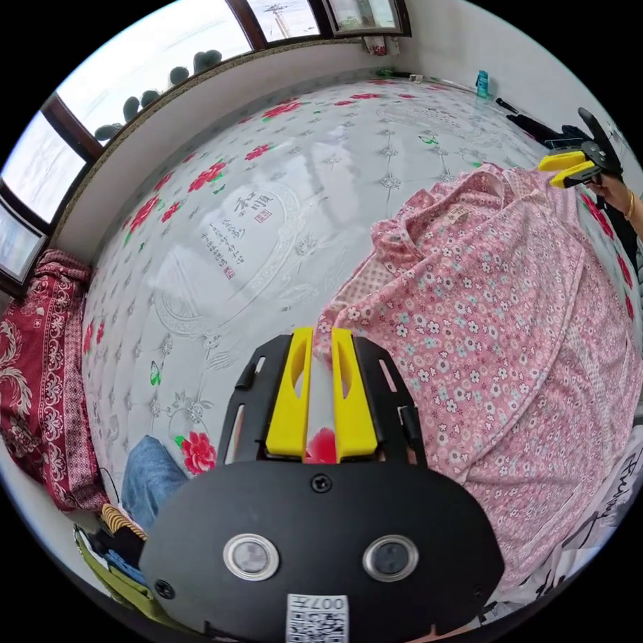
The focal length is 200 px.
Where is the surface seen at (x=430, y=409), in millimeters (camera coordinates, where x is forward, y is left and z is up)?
(158, -103, -82)

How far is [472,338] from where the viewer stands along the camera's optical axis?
16.5 centimetres

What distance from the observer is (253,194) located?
13.37 inches

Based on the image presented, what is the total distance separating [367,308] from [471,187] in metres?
0.28

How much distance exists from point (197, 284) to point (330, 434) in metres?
0.30

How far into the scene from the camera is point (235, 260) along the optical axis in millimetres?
289

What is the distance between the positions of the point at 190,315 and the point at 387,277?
0.29 meters

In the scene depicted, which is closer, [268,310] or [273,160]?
[268,310]

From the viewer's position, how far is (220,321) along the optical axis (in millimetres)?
260

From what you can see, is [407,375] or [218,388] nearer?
[407,375]

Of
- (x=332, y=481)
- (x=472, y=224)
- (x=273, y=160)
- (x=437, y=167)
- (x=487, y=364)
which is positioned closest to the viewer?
(x=332, y=481)

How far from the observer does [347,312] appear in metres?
0.19

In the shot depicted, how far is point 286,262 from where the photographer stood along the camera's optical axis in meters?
0.26

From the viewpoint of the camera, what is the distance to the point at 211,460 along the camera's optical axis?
20.2 cm

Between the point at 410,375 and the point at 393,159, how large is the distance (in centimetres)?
37.9

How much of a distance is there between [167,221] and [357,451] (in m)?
0.66

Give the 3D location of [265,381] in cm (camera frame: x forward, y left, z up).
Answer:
(8.3, 2.5, -2.6)

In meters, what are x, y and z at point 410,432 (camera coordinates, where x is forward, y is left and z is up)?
(0.063, -0.034, -0.042)

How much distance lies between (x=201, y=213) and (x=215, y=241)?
5.51 inches

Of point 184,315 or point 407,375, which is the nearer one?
point 407,375

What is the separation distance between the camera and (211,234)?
33.1cm

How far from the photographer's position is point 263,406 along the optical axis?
0.235 feet

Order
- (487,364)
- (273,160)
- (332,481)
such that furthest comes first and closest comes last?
1. (273,160)
2. (487,364)
3. (332,481)
